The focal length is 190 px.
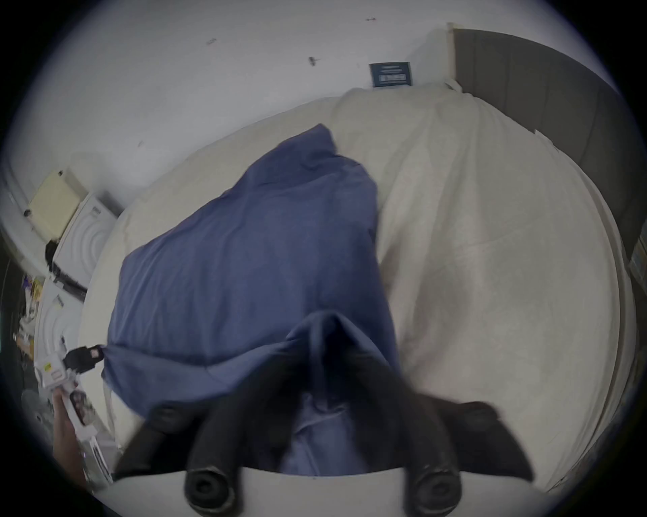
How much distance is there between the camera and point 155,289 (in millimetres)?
235

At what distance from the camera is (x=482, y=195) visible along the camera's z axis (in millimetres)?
168

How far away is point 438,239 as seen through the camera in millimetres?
162

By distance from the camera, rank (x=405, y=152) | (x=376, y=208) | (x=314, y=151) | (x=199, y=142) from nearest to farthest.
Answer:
(x=376, y=208)
(x=405, y=152)
(x=314, y=151)
(x=199, y=142)

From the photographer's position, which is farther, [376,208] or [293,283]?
[376,208]

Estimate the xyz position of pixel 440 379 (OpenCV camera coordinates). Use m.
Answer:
(0.089, 0.092, 0.108)

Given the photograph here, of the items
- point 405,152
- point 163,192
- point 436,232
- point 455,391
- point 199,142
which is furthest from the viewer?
point 199,142

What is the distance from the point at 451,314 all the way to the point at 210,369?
226 millimetres

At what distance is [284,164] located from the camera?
266 mm

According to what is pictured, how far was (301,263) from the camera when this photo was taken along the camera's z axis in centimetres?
18.1

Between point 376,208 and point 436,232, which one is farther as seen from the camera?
point 376,208

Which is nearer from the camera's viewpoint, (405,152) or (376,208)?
(376,208)

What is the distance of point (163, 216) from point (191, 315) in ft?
1.194

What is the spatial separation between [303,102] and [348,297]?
0.851 meters

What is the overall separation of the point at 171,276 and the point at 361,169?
32.6cm

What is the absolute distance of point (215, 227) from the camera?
0.836ft

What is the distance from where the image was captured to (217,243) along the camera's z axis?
236 millimetres

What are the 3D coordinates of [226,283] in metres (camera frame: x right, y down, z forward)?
(-0.110, 0.029, 0.200)

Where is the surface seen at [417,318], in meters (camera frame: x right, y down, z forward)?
(0.075, 0.048, 0.137)

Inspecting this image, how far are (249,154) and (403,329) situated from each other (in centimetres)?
47.1

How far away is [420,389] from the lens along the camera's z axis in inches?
4.32

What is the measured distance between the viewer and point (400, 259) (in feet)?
0.539

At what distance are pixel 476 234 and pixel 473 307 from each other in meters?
0.076
